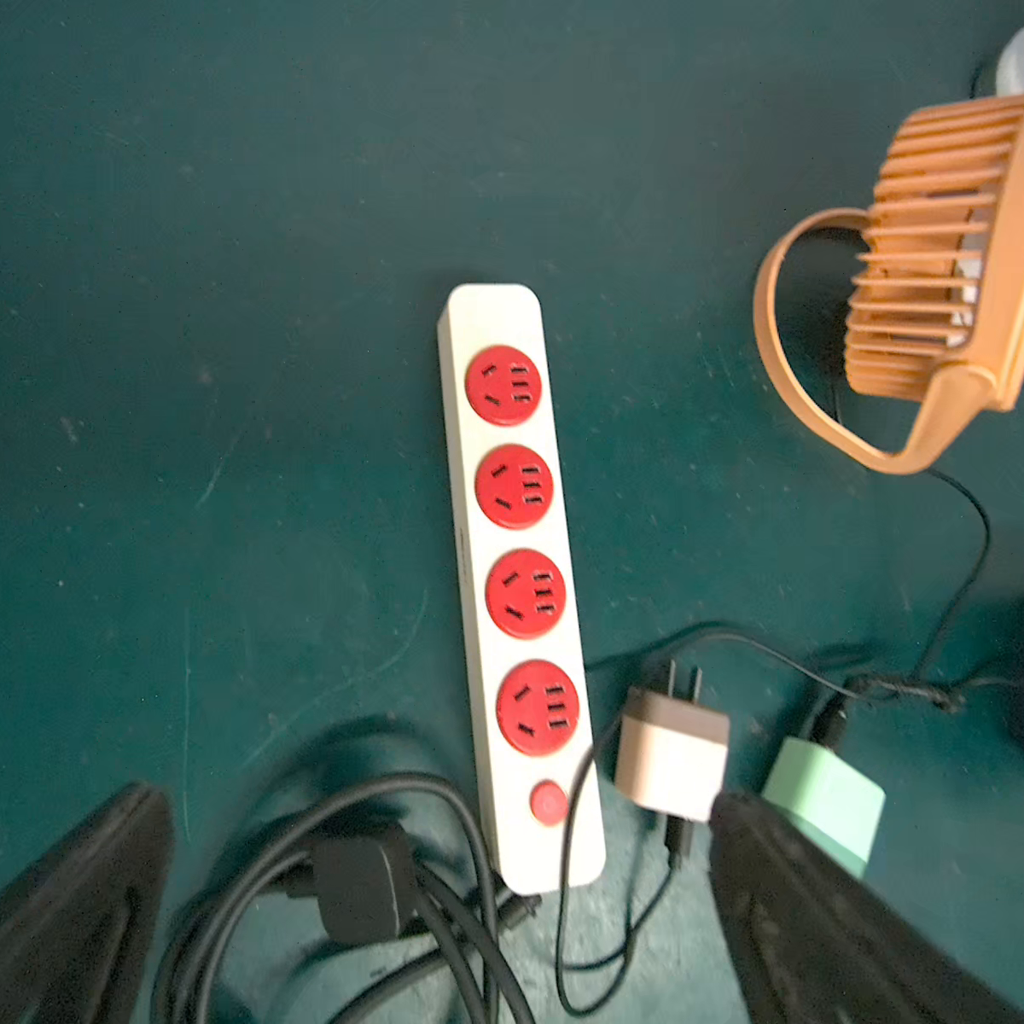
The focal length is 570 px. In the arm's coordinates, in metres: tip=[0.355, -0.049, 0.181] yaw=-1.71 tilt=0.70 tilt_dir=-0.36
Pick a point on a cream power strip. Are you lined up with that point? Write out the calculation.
Cream power strip: pixel (526, 677)
Where the gripper would land, going straight down: (378, 700)
Offset right in the picture ≈ 0.059 m
Offset up in the picture ≈ 0.010 m
Picture right, in the arm's axes = (cos(yaw), sin(yaw)) = (cos(-1.71), sin(-1.71)) = (-0.139, -0.990)
Picture up, in the arm's axes = (-sin(yaw), cos(yaw)) = (0.990, -0.139)
Move = offset right × picture right + offset up × picture up = 0.059 × (-0.139, -0.990) + 0.010 × (0.990, -0.139) = (0.002, -0.060) m
Target = tip + move = (0.355, -0.049) + (0.002, -0.060) = (0.357, -0.109) m
Distance to move = √(0.002² + (-0.060)²) = 0.060 m
Lined up (within 0.02 m)? 0.060 ≥ 0.02, so no
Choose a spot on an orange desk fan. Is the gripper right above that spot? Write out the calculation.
Orange desk fan: pixel (964, 225)
Where the gripper would land, going straight down: (378, 700)
Offset right in the picture ≈ 0.221 m
Offset up in the picture ≈ 0.173 m
Picture right, in the arm's axes = (cos(yaw), sin(yaw)) = (cos(-1.71), sin(-1.71)) = (-0.139, -0.990)
Picture up, in the arm's axes = (-sin(yaw), cos(yaw)) = (0.990, -0.139)
Move = offset right × picture right + offset up × picture up = 0.221 × (-0.139, -0.990) + 0.173 × (0.990, -0.139) = (0.141, -0.243) m
Target = tip + move = (0.355, -0.049) + (0.141, -0.243) = (0.496, -0.292) m
Distance to move = √(0.141² + (-0.243)²) = 0.281 m
Lined up (within 0.02 m)? 0.281 ≥ 0.02, so no
